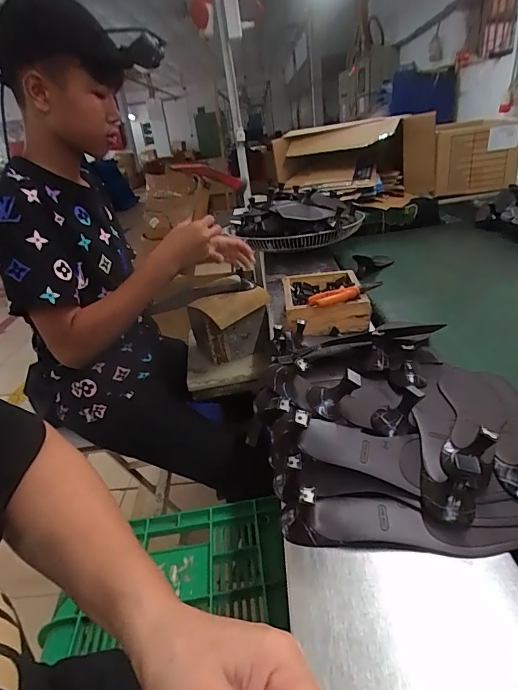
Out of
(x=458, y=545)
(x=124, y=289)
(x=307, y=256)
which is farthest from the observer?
(x=307, y=256)

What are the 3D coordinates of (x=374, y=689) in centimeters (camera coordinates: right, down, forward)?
(8.1, 24.1, 29.1)

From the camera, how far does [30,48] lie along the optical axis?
73.0 centimetres

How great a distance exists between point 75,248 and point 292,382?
0.550 m

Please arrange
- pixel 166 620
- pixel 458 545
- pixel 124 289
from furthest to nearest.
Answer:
pixel 124 289 > pixel 458 545 > pixel 166 620

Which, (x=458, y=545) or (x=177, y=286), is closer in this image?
(x=458, y=545)

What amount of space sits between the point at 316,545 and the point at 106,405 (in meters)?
0.621

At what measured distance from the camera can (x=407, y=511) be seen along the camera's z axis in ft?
1.325

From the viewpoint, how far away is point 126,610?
23.6 cm

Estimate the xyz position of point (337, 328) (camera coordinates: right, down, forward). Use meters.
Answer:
(0.145, -0.030, 0.764)

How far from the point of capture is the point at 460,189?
5.602 feet

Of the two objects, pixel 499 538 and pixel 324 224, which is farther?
pixel 324 224

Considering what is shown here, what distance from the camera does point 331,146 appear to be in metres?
1.896

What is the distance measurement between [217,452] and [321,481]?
0.569m

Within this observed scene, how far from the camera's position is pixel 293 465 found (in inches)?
16.70

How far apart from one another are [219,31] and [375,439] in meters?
2.241

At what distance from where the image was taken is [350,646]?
316 millimetres

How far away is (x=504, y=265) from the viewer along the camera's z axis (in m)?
1.195

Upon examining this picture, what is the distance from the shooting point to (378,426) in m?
0.471

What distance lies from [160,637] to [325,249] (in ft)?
4.360

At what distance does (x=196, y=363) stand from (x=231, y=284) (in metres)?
0.209

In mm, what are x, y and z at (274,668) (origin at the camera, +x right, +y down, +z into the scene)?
(7, 155, 199)

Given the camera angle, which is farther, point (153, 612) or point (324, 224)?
point (324, 224)
